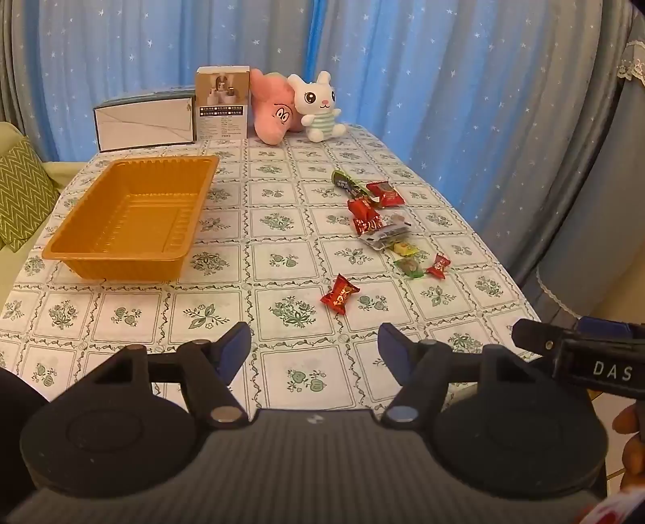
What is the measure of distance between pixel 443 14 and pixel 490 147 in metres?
0.57

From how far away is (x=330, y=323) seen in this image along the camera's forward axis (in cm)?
34.2

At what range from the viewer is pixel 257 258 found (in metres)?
0.41

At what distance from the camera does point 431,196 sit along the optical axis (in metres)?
0.61

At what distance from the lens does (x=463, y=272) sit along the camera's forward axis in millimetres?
437

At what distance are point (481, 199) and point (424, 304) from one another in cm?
104.5

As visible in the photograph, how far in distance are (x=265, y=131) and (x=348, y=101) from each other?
36.9 cm

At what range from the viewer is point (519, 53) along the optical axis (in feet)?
2.32

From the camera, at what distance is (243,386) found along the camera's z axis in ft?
0.89

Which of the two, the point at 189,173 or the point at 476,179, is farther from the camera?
the point at 476,179

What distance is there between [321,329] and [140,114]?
665 millimetres

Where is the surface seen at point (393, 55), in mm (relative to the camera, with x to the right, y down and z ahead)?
(262, -666, 819)

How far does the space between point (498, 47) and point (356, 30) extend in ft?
1.71

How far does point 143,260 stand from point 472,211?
1.32m

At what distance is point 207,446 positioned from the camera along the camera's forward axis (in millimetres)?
49

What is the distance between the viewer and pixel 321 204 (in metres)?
0.53

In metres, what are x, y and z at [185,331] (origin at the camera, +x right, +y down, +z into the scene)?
(-0.144, 0.085, 0.306)

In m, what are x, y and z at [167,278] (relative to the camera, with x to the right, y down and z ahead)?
(-0.182, 0.029, 0.341)

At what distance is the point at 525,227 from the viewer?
3.596 ft

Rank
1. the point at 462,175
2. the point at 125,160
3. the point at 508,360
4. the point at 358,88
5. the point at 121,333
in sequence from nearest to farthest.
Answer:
the point at 508,360 → the point at 121,333 → the point at 125,160 → the point at 358,88 → the point at 462,175

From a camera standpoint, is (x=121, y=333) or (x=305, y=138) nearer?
(x=121, y=333)

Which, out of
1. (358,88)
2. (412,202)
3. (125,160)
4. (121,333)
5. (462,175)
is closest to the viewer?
(121,333)

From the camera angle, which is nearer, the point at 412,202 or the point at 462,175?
the point at 412,202
